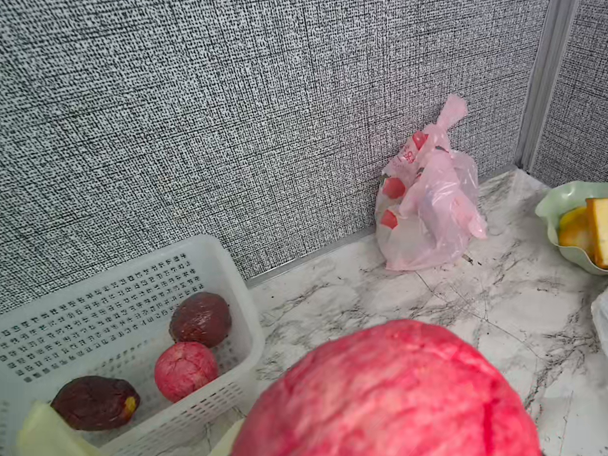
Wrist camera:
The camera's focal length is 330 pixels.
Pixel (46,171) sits 49 cm from the camera.
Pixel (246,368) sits 37 cm from the camera.
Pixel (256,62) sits 50 cm from the camera.
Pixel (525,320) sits 42 cm from the camera.
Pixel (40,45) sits 43 cm from the camera.
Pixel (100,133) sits 49 cm from the camera.
